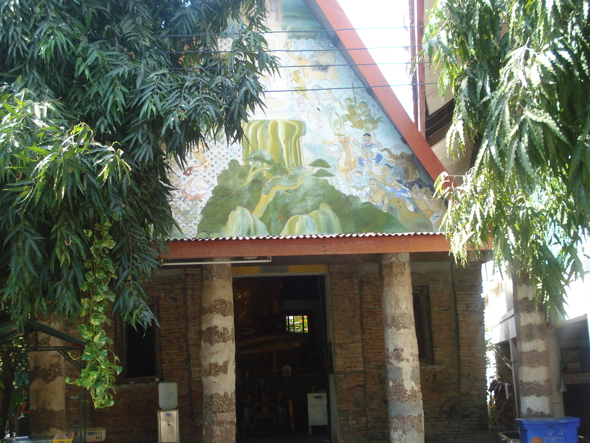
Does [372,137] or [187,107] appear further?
[372,137]

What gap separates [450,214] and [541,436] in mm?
4138

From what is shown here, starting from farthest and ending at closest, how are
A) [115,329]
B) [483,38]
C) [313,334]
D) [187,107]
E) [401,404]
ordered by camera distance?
1. [313,334]
2. [115,329]
3. [401,404]
4. [187,107]
5. [483,38]

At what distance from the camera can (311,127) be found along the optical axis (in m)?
10.3

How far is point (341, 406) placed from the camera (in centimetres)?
1235

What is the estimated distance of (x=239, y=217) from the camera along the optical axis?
9.79m

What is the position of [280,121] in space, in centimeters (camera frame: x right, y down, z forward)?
(-23, -154, 1029)

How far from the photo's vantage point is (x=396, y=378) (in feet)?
32.1

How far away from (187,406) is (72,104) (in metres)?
6.69

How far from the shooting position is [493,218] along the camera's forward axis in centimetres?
642

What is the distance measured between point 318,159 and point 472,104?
4601mm

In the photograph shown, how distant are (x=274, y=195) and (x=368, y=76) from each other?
2384 millimetres

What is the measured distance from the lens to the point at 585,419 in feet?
55.6

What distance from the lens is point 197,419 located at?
1186cm

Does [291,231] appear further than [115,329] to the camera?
No

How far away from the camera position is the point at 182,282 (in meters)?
12.3

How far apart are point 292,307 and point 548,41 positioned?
13095 mm

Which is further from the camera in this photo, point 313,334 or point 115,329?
point 313,334

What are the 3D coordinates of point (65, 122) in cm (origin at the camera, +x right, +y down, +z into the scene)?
(-217, -93, 625)

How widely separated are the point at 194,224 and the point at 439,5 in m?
5.17

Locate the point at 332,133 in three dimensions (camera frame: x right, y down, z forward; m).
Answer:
(0.58, -1.37, 10.32)

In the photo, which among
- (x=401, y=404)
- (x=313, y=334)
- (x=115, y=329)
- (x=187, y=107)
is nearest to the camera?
(x=187, y=107)

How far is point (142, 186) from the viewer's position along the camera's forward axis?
7.34 m
